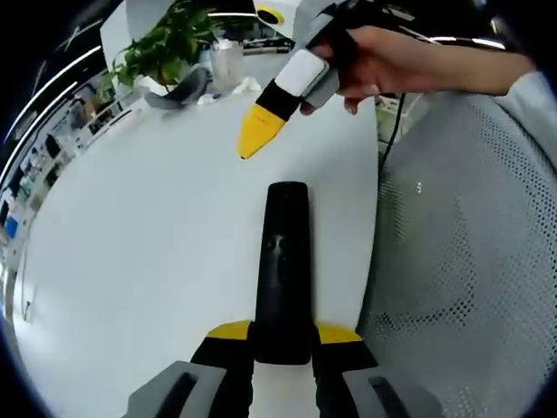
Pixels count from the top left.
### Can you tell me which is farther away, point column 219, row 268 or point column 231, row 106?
point column 231, row 106

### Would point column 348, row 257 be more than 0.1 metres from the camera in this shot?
yes

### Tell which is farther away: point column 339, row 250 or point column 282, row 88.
point column 339, row 250

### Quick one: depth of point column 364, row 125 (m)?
0.275

